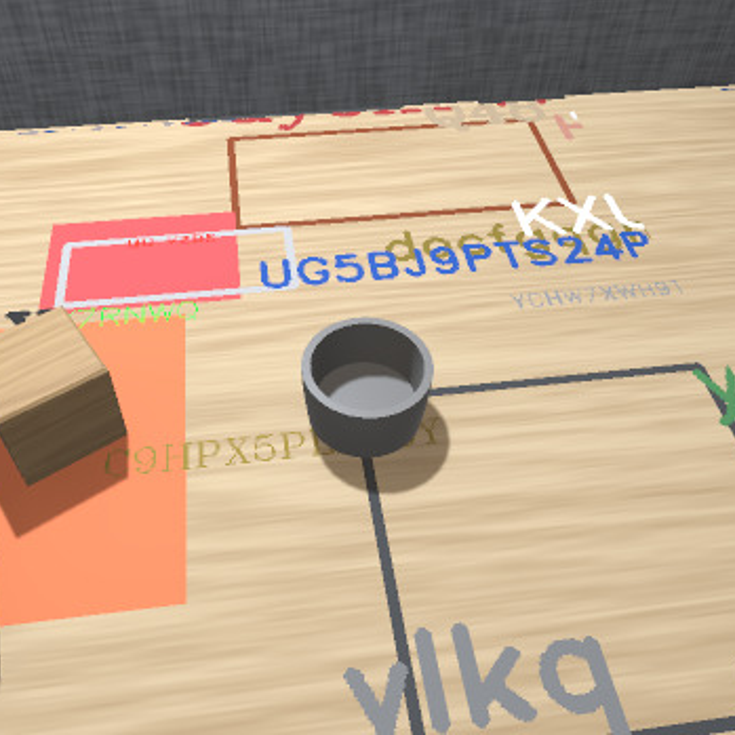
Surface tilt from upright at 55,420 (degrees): 0
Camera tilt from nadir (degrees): 41
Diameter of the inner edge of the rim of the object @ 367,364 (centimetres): 3.9
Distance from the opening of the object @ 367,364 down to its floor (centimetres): 2.0
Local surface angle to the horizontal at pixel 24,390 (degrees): 0
